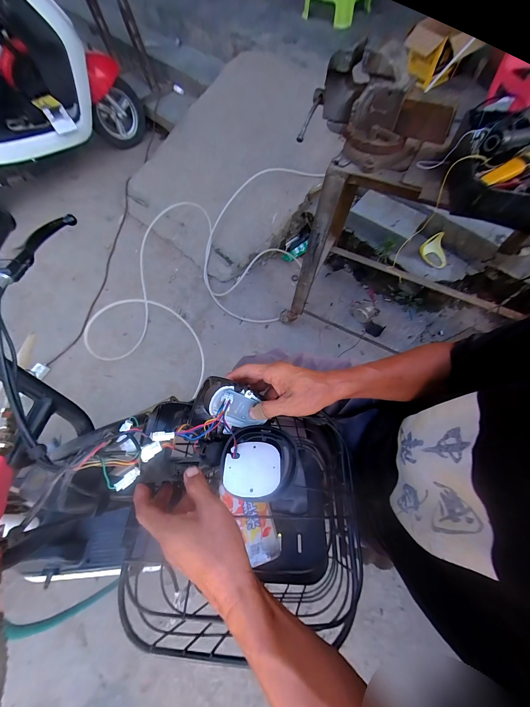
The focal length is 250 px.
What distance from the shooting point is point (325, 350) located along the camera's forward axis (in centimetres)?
124.3

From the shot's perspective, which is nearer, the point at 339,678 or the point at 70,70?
the point at 339,678

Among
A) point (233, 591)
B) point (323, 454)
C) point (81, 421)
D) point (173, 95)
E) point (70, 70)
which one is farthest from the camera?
point (173, 95)

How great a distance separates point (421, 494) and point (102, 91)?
258.7 centimetres

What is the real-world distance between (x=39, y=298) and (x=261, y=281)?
1.269 metres

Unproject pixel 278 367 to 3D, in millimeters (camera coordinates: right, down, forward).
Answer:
(19, 19, 348)

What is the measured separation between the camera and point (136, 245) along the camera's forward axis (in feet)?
4.983

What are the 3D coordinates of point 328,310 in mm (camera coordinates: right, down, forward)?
(332, -224, 1310)

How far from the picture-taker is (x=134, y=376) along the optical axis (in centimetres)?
122.5

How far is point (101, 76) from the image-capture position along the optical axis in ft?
5.240

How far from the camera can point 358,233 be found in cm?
131.6

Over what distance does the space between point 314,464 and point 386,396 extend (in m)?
0.251

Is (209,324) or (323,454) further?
(209,324)

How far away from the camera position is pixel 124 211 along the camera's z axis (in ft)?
5.332

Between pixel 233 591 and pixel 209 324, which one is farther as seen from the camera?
pixel 209 324

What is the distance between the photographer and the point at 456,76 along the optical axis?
134.5cm

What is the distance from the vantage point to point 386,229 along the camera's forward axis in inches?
49.04

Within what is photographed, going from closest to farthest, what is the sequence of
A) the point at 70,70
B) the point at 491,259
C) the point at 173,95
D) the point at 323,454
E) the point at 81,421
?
the point at 81,421 < the point at 323,454 < the point at 491,259 < the point at 70,70 < the point at 173,95

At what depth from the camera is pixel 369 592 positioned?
2.926 feet

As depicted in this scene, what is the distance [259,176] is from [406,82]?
2.907 ft

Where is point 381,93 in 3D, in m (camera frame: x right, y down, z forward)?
(0.268, -0.599, 0.576)

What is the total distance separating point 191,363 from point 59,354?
0.732 metres

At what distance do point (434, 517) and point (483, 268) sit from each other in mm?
1442
